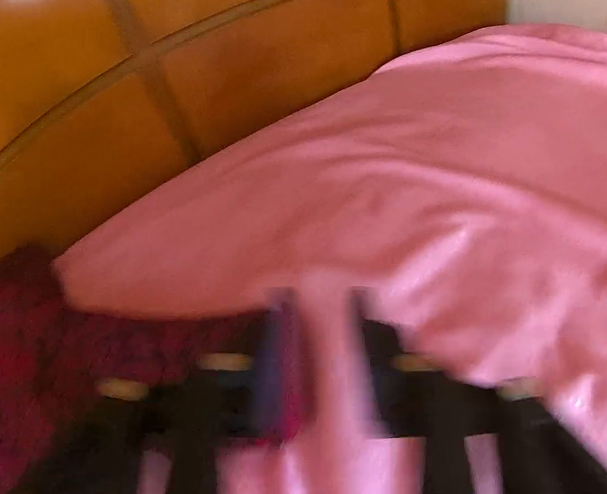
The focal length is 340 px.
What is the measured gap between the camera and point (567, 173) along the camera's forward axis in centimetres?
26.2

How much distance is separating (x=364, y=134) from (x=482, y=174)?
0.16 meters

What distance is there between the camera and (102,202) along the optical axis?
19.78 inches

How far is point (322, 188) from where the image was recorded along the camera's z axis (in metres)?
0.36

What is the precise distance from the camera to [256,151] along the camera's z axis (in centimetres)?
46.2

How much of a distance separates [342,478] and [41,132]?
21.63 inches

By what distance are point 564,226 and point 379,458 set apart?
0.779ft

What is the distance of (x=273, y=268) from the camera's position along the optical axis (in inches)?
12.63

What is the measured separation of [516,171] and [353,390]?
25.0 centimetres

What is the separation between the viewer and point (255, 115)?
0.54 meters

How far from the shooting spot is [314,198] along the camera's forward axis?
356 mm

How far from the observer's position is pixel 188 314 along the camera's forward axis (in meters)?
0.32

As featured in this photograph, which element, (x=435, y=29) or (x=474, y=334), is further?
(x=435, y=29)

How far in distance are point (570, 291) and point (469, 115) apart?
24.4 centimetres

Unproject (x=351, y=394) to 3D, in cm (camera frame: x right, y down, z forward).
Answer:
(3.2, 10.3, 22.6)

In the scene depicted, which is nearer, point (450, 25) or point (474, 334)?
point (474, 334)

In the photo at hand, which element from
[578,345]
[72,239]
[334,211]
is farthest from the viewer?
[72,239]

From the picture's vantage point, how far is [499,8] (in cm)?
58.0

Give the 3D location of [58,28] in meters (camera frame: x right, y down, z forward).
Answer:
(-0.333, -0.274, 0.302)

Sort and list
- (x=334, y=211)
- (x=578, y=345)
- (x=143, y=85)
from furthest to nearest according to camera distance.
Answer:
(x=143, y=85) → (x=334, y=211) → (x=578, y=345)

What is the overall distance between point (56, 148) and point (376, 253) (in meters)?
0.47

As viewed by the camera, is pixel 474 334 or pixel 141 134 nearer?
pixel 474 334

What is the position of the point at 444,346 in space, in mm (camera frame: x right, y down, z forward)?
(98, 72, 223)
